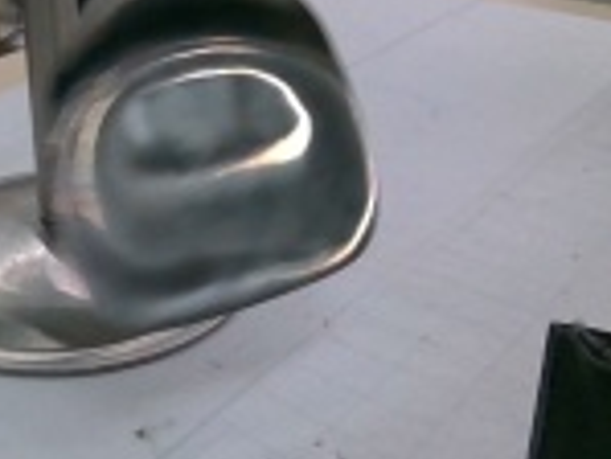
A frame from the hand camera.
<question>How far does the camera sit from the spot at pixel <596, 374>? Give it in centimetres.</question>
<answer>9.8 cm</answer>
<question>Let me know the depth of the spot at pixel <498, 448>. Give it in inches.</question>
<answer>10.8 in</answer>
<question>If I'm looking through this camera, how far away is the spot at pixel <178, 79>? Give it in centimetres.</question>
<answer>25.0 cm</answer>
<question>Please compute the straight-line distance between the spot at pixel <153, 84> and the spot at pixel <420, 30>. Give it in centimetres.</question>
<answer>38.5 cm</answer>
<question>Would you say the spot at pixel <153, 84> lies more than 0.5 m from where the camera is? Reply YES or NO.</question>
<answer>NO</answer>
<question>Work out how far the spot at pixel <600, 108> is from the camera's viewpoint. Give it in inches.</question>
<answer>20.1 in</answer>
